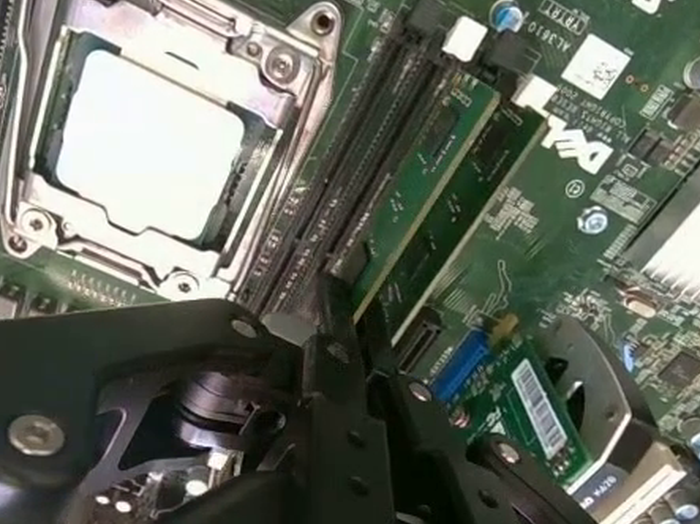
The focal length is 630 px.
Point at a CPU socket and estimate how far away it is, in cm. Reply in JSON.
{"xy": [165, 125], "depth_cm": 16.2}
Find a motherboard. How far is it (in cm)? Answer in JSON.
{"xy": [541, 168], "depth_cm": 17.1}
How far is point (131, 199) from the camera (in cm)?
17.4
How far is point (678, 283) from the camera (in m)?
0.179
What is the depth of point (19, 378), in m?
0.080
